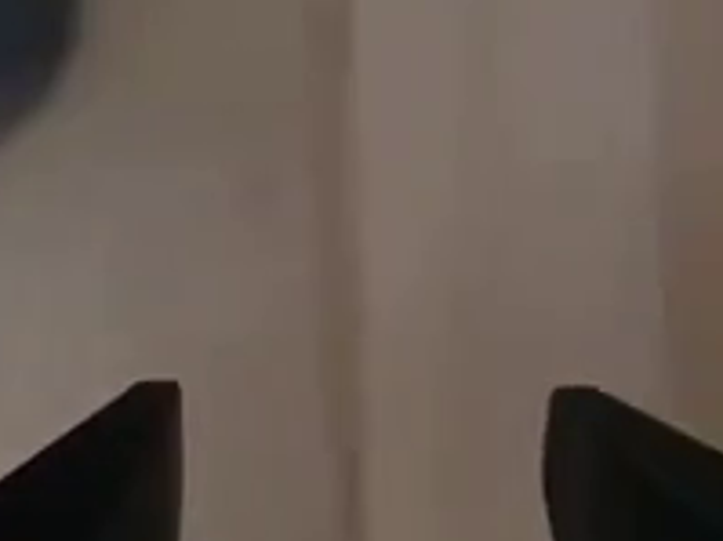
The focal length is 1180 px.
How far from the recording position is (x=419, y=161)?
0.592 feet

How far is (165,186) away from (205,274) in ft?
0.052

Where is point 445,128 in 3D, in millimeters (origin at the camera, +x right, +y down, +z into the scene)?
(12, -22, 179)

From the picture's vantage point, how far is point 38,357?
7.74 inches

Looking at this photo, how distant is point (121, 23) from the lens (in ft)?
0.626

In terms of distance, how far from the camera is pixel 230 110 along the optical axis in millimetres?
187

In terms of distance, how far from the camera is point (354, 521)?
0.606 feet

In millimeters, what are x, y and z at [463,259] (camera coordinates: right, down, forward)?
(15, -2, 179)

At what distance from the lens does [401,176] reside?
0.181 m

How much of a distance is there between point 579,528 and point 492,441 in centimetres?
8.1

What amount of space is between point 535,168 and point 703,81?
26mm

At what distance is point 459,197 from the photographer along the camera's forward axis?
179 millimetres

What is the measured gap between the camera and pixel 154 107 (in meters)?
0.190

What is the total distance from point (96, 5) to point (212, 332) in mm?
58

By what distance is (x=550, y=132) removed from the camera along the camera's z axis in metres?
0.176

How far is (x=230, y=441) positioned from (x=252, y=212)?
3.7 cm

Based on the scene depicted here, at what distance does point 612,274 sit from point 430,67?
41 millimetres

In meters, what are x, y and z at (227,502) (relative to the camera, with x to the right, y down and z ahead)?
(-0.022, 0.037, 0.190)
